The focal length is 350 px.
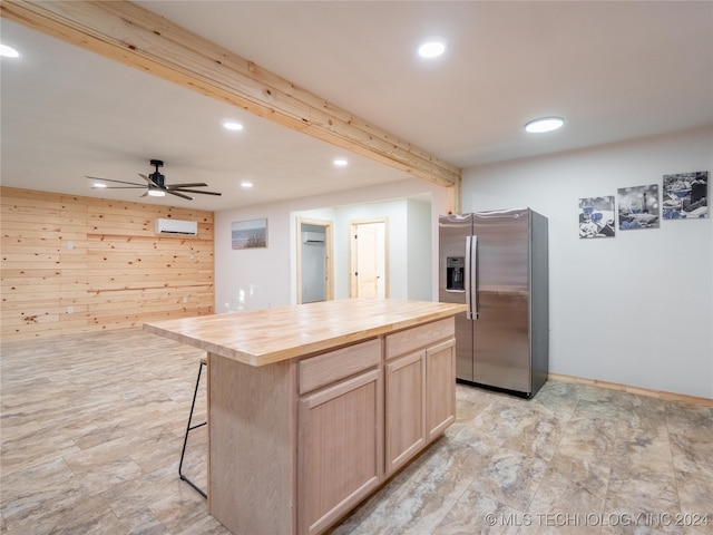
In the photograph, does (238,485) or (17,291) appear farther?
(17,291)

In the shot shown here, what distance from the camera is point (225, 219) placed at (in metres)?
7.81

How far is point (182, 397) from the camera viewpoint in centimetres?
333

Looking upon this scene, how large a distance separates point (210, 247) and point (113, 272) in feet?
6.40

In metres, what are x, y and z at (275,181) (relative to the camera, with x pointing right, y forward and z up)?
(-1.16, 5.06, 1.23)

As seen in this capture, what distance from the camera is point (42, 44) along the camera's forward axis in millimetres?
1859

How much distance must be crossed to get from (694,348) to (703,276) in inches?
25.4

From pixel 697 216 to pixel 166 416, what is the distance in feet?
16.1

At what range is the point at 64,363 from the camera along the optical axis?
440 cm

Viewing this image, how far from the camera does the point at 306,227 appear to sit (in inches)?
293

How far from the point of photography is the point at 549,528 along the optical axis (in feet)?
5.56

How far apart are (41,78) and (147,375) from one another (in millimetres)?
3014

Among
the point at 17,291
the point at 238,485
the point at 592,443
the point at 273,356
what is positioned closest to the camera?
the point at 273,356

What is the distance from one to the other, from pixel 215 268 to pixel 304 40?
698cm

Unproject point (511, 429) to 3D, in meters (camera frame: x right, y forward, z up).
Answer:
(1.18, 2.69, -1.23)

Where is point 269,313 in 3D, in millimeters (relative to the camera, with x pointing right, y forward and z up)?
(-556, 2252, -294)

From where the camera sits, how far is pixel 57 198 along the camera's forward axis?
19.5 ft

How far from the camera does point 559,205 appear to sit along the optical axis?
3.80 meters

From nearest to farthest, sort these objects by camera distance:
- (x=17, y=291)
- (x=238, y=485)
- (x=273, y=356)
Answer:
(x=273, y=356) < (x=238, y=485) < (x=17, y=291)

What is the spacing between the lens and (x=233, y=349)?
1.31 meters

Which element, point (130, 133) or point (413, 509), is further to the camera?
point (130, 133)

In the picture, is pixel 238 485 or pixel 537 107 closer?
pixel 238 485

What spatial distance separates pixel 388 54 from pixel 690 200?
3096 millimetres
